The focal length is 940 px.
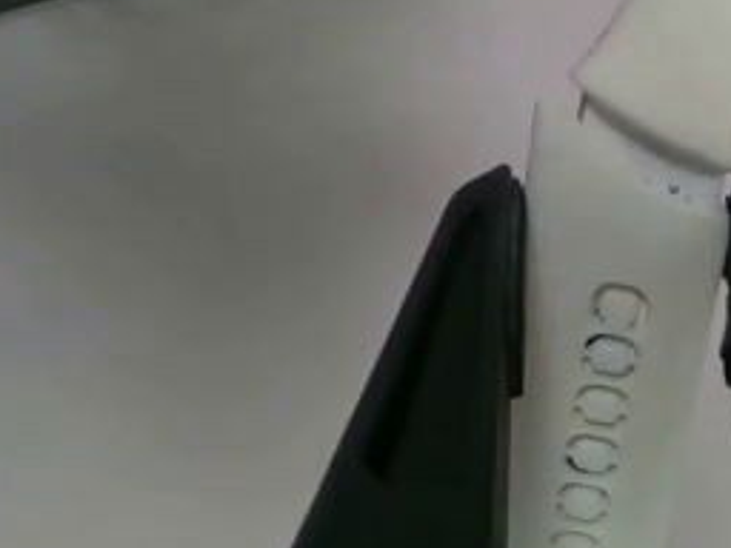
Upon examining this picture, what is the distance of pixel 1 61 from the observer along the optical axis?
34.1 centimetres

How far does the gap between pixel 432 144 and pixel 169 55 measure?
0.096 metres

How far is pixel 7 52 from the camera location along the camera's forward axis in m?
0.342

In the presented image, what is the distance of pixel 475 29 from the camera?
0.360 metres

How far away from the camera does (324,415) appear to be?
0.300 metres

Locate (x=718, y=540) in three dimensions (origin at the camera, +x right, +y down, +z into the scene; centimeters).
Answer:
(11.6, 8.9, 29.6)

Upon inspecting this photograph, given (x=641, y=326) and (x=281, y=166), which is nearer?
(x=641, y=326)

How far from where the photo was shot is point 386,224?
326 mm

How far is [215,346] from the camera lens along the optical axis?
1.004ft

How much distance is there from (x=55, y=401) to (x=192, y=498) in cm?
4.9

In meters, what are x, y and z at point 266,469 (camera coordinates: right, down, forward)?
(-0.027, 0.058, 0.293)

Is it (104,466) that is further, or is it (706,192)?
(104,466)

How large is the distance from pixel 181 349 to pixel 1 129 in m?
0.096

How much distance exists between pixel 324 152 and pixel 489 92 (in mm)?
67

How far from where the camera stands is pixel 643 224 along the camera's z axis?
110mm

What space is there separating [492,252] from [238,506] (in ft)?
0.667

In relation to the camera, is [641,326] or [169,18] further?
[169,18]

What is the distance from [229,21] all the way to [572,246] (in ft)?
0.870

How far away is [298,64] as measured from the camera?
348 millimetres

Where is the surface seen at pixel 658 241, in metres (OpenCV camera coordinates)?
(0.036, -0.004, 0.110)

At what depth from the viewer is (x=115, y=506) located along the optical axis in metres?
0.287
